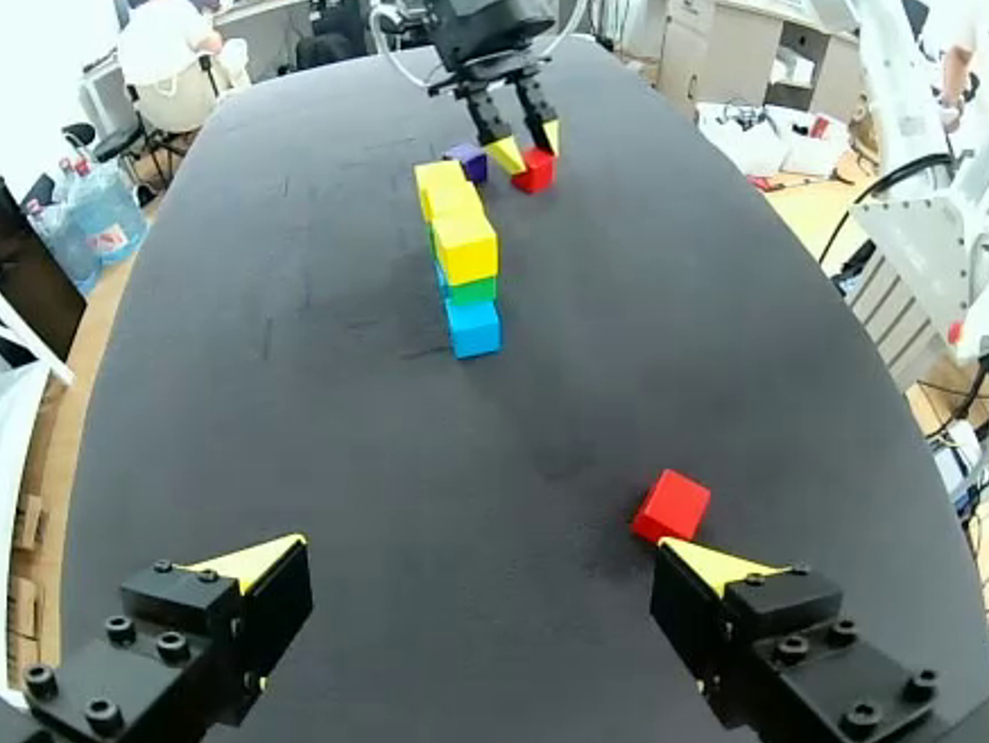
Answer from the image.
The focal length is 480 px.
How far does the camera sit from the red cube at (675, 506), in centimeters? ~22.9 centimeters
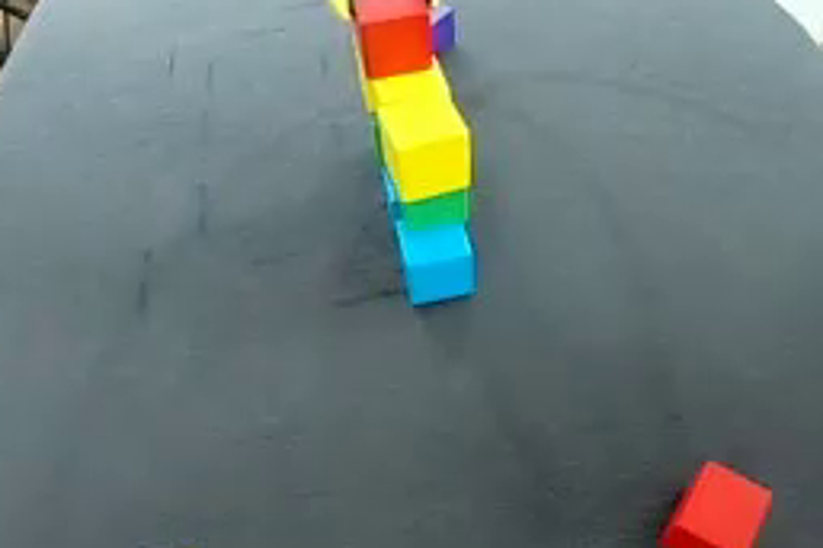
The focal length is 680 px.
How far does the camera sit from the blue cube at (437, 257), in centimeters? ~30.1 centimeters
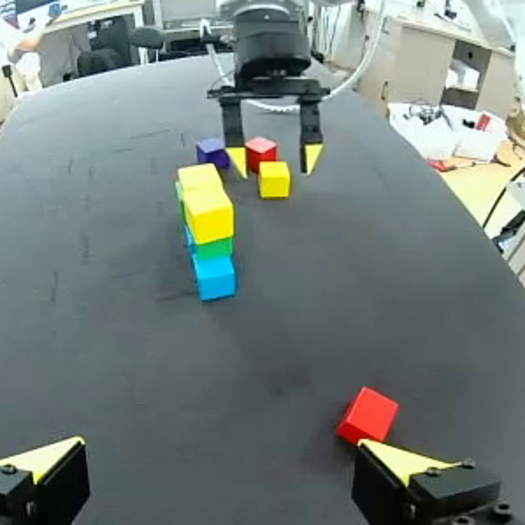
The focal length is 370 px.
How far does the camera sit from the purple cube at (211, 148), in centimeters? ~41.0 centimeters
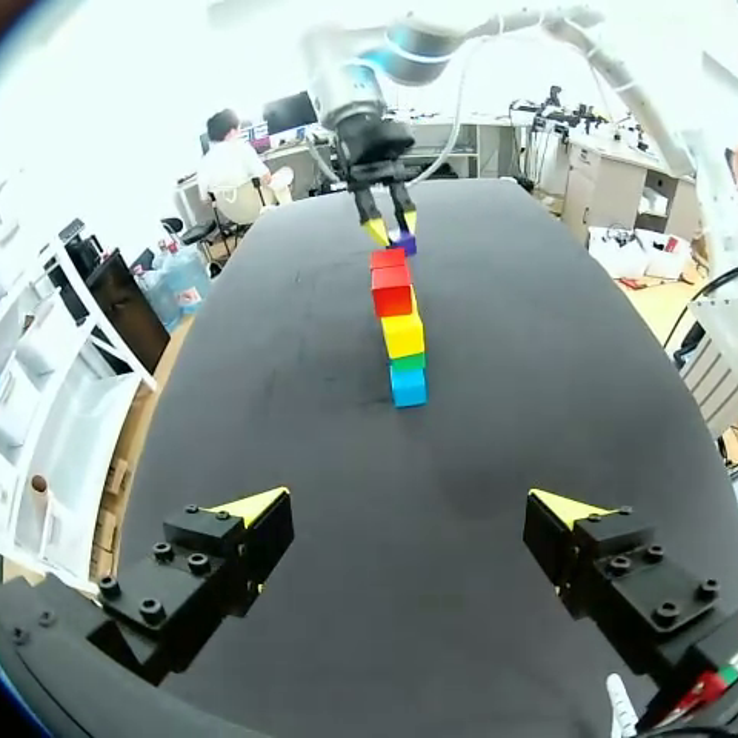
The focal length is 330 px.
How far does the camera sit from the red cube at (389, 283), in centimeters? ~24.4 centimeters
